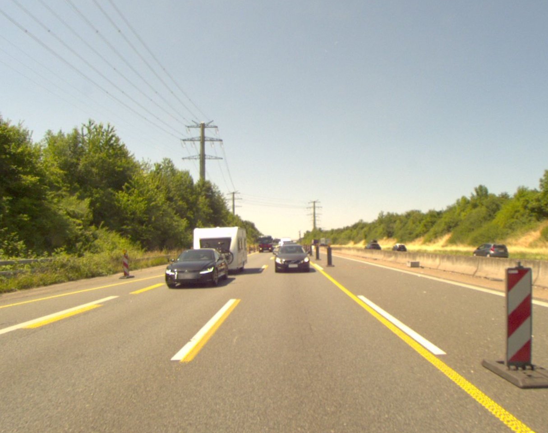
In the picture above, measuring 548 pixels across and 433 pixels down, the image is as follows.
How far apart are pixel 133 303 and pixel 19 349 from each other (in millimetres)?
5053

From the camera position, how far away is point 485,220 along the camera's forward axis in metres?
65.6

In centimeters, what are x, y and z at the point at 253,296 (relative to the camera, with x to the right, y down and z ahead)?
(-64, 250, 1261)

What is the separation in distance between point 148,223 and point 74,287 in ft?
86.7

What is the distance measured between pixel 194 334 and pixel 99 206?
33982mm

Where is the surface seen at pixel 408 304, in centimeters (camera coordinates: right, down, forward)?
(337, 222, 1006)

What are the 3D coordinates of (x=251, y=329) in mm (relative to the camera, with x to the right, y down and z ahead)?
(-436, 2191, 7764)

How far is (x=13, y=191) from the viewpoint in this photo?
84.2ft

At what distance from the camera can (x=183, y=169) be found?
75998mm

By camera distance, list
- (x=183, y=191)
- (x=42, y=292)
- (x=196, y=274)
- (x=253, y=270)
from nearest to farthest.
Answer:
1. (x=196, y=274)
2. (x=42, y=292)
3. (x=253, y=270)
4. (x=183, y=191)

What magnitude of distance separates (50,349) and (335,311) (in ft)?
19.0

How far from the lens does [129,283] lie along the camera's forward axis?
60.5ft

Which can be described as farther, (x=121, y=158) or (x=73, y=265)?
(x=121, y=158)

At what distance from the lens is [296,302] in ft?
36.5

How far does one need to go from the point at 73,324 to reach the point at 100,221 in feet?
109

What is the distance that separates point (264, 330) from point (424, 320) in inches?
128

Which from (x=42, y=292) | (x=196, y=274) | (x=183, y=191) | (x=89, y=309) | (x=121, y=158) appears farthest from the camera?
(x=183, y=191)

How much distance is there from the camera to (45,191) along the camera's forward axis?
2721 centimetres

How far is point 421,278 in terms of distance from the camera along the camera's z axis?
1647 cm

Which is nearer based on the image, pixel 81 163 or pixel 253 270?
pixel 253 270

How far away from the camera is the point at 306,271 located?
2204 centimetres

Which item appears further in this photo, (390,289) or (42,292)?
(42,292)

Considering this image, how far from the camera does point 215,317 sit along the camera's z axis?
9.23 metres
